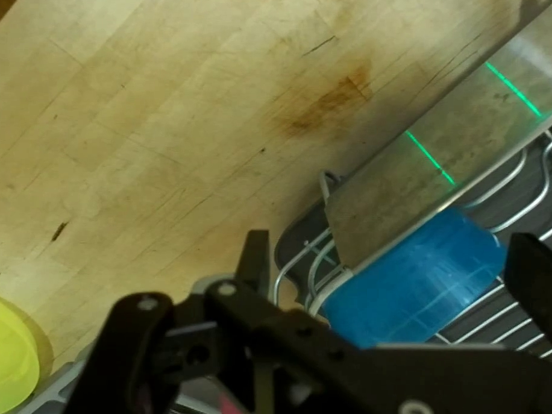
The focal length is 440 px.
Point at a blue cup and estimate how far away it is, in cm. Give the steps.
Pixel: (405, 297)
Endpoints: (390, 250), (446, 324)
Size in pixels = sqrt((446 - 390)^2 + (324 - 250)^2) = 93 px
Actual size ≈ 4.4 cm
Depth = focal length * actual size / size in pixels = 440 * 4.4 / 93 = 20.8 cm
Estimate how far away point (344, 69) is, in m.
0.290
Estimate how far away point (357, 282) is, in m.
0.229
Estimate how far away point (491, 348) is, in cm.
9.7
